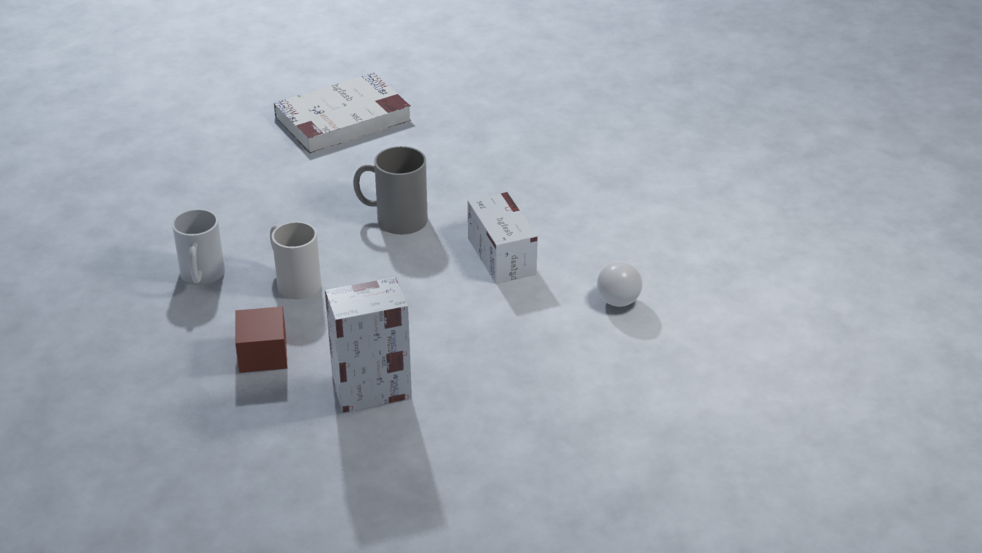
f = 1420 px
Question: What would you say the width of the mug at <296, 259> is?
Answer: 0.06 m

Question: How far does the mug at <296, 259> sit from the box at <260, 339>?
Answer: 0.16 m

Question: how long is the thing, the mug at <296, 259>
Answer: 0.11 m

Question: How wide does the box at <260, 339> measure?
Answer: 0.07 m

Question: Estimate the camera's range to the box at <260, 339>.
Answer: 1.94 m

